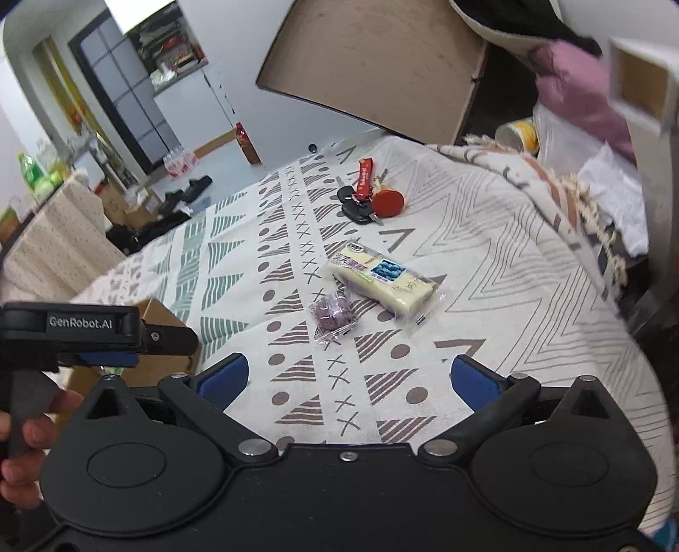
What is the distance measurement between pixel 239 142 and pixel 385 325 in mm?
1867

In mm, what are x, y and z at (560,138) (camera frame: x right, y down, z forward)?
(289, -189, 328)

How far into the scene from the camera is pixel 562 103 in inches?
12.46

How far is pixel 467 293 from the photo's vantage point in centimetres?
29.1

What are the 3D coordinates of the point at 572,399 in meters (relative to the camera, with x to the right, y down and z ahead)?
(0.061, 0.033, 0.065)

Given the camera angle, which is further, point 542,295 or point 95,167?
point 95,167

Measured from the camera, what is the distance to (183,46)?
2.045 metres

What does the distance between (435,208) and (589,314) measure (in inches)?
8.73

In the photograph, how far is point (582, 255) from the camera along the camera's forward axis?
0.244 metres

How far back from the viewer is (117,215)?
1.747m

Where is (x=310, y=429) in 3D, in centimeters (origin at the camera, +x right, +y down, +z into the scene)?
(-3.4, 13.4, 25.6)

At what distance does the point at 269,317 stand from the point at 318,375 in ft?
0.356

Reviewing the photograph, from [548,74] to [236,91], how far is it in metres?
1.362

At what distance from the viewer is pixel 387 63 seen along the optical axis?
0.454 metres

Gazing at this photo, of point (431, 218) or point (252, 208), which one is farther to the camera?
point (252, 208)

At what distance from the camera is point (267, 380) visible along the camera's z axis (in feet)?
1.006

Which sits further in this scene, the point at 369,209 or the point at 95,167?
the point at 95,167

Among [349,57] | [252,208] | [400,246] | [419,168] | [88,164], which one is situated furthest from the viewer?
[88,164]

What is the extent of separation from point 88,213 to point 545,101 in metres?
1.311

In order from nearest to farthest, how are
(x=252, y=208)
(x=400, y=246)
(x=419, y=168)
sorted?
(x=400, y=246), (x=419, y=168), (x=252, y=208)

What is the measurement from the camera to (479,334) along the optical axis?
0.851 ft

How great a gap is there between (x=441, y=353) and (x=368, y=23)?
54.6 centimetres

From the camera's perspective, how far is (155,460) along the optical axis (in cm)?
4.5
